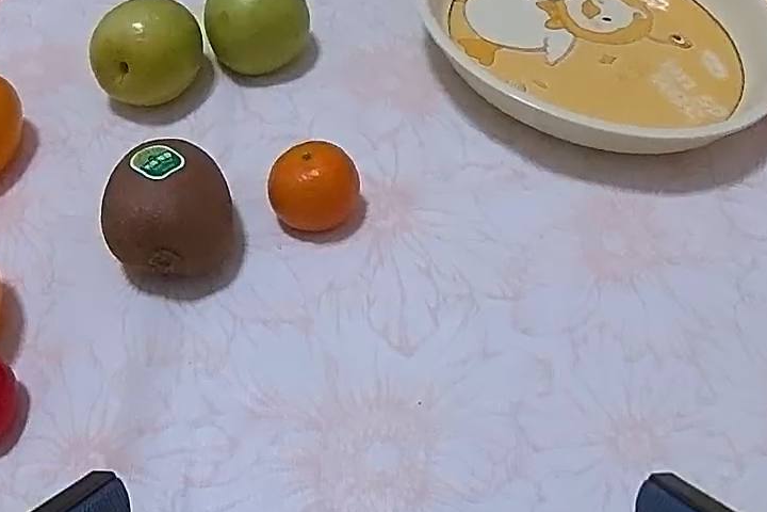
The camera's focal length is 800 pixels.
Q1. Which direction would be a mistaken instruction for sliding from the small mandarin at (314,187) over to the brown kiwi at (165,208) in this image, left or right?
[A] right
[B] left
A1. A

Q2. If you rotated the image a half turn, which side of the small mandarin at (314,187) would the brown kiwi at (165,208) be on, right or left?
[A] right
[B] left
A2. A

